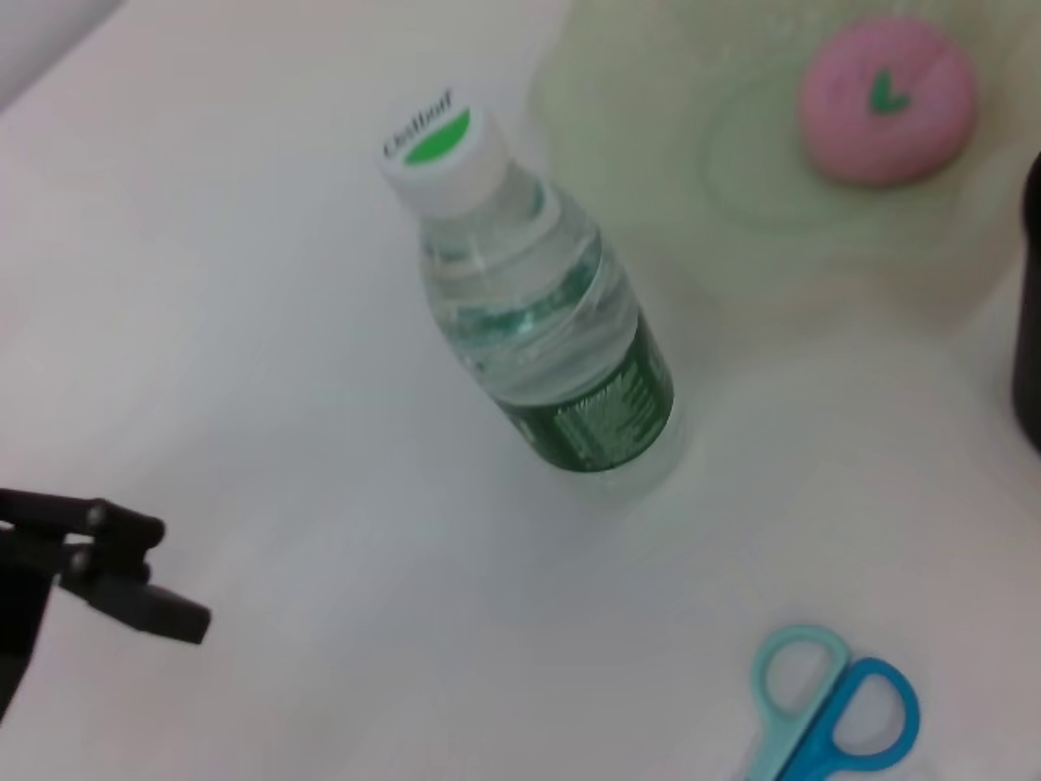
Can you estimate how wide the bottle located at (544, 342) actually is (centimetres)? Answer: 5.6 centimetres.
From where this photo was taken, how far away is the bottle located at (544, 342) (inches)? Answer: 11.5 inches.
